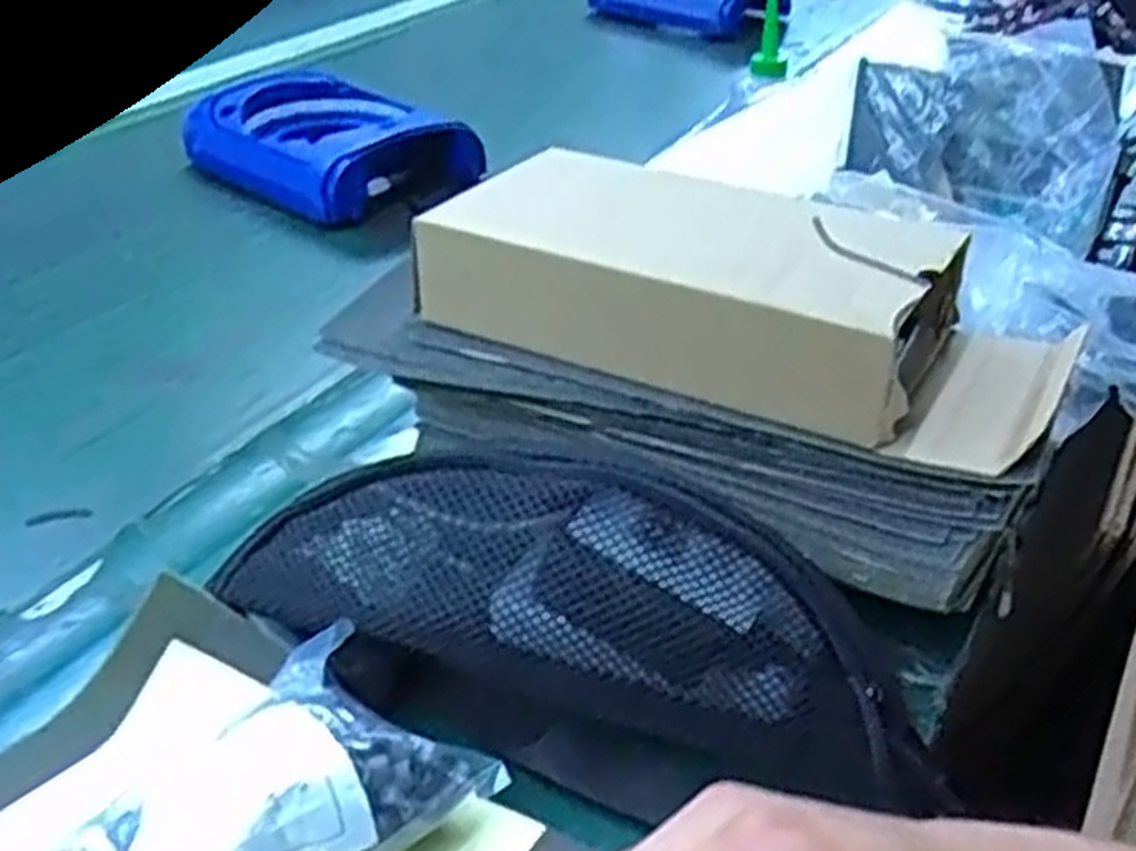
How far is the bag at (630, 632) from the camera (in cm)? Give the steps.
Edge pixels: (217, 570), (957, 814)
Physical span ≈ 31.0 cm
Span in the image = √((957 − 217)² + (814 − 570)²) = 779 px
Focal length ≈ 1140 px
Depth = focal length × physical span / span in the image = 1140 × 31.0 / 779 = 45.4 cm
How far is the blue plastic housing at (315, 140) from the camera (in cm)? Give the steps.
Edge pixels: (197, 102), (453, 194)
Physical span ≈ 22.5 cm
Span in the image = √((453 − 197)² + (194 − 102)²) = 272 px
Depth = focal length × physical span / span in the image = 1140 × 22.5 / 272 = 94.3 cm
